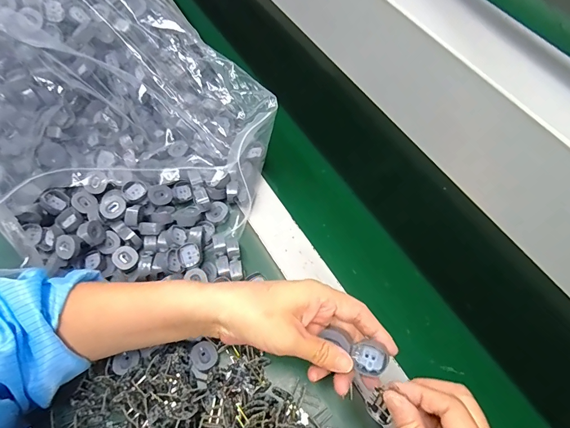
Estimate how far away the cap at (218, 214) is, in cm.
44.5
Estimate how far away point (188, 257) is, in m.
0.397
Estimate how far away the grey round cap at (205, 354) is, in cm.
36.9
